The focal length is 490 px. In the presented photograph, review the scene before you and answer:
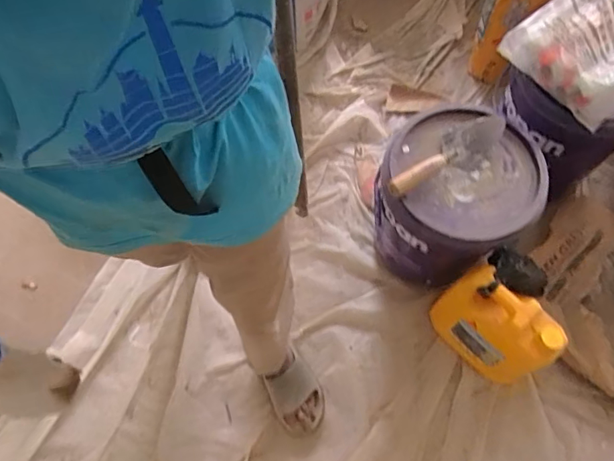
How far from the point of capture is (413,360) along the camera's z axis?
114.8 centimetres

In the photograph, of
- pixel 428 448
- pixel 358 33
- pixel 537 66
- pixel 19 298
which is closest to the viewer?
pixel 537 66

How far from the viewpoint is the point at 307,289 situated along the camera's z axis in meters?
1.217

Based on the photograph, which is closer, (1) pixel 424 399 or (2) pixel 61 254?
(1) pixel 424 399

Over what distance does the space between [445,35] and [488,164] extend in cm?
70.2

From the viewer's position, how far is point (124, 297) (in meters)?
1.218

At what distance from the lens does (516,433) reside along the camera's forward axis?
1067 mm

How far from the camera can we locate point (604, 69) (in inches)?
36.54

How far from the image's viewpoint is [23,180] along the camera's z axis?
0.442m

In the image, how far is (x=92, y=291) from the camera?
4.056 feet

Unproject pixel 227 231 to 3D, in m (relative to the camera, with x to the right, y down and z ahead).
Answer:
(-0.090, 0.001, 0.552)

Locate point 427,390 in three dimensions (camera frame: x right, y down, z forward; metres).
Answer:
(0.272, 0.363, 1.121)

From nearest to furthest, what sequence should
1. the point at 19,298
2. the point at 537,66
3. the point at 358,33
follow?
the point at 537,66, the point at 19,298, the point at 358,33

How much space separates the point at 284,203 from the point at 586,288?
0.873 m

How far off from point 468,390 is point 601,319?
334mm

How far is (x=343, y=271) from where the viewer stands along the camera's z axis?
123.3 cm

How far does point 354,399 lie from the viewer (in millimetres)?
1120

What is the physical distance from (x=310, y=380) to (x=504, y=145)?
2.122 ft

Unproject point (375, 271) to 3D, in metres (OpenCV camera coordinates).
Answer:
(0.169, 0.101, 1.225)

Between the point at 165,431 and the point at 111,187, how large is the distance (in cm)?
82.9

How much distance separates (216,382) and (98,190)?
0.799 m

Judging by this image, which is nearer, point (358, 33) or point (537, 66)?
point (537, 66)

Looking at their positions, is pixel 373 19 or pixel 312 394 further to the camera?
pixel 373 19
